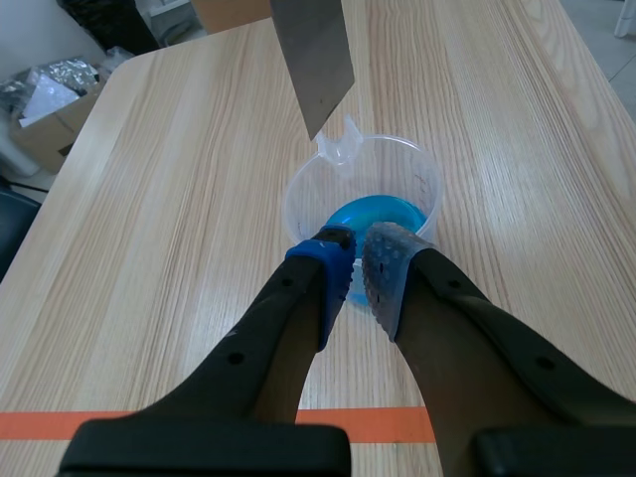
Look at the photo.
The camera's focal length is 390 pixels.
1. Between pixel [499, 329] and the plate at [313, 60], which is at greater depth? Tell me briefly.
The plate at [313, 60], it's more distant.
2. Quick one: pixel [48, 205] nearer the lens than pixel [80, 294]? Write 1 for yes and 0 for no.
0
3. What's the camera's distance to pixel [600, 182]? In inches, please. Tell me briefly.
I'd say 11.1 inches.
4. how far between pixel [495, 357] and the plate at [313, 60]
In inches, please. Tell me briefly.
~5.6 inches
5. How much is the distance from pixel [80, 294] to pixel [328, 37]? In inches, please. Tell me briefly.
13.0 inches or so.
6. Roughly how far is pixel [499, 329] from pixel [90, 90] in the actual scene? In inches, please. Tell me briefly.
That's roughly 89.7 inches.
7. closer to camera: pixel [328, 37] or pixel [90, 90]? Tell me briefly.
Closer: pixel [328, 37]
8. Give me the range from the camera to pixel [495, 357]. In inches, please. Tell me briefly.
It's roughly 2.7 inches from the lens.
